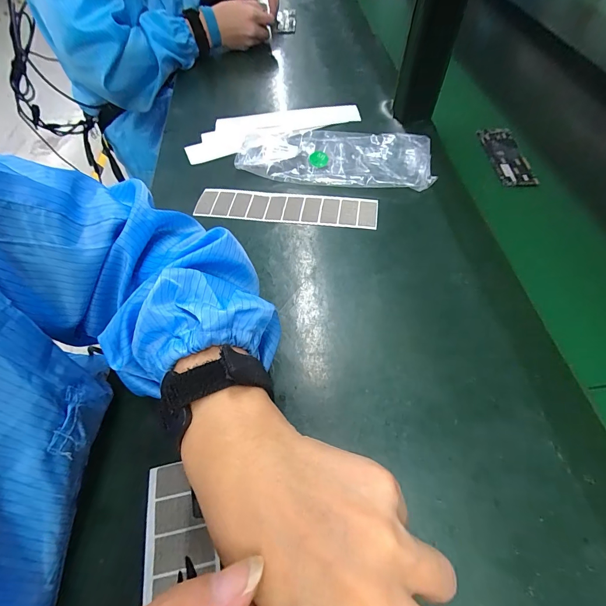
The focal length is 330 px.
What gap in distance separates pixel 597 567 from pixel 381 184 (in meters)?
0.372

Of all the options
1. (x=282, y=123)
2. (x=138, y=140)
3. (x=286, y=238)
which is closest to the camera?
(x=286, y=238)

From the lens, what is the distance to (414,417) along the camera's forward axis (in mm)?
258

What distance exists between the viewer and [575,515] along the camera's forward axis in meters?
0.218

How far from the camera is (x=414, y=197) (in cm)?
40.1

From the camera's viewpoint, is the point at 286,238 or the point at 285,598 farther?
the point at 286,238

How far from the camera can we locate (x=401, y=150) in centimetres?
42.4

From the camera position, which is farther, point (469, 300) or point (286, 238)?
point (286, 238)

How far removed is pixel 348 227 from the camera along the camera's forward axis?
1.230 feet

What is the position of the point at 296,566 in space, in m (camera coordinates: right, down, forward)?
(-0.002, 0.094, 0.119)

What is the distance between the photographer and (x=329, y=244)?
36.2cm

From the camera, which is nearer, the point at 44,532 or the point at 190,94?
the point at 44,532

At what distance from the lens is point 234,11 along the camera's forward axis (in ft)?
1.961

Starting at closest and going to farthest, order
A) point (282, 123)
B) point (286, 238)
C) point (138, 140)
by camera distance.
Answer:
point (286, 238) → point (282, 123) → point (138, 140)

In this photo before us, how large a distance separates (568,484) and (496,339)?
0.113 m

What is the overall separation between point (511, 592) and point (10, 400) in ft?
1.005

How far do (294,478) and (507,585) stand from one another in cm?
17.6

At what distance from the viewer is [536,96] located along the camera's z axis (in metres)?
0.607

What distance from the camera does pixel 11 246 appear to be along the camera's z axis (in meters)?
0.187

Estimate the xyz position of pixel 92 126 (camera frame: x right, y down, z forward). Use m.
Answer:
(-0.510, -0.430, 0.803)

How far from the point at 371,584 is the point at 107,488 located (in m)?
0.221

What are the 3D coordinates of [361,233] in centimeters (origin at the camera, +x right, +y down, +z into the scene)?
(6.6, -7.8, 37.2)

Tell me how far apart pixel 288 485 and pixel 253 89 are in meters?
0.613
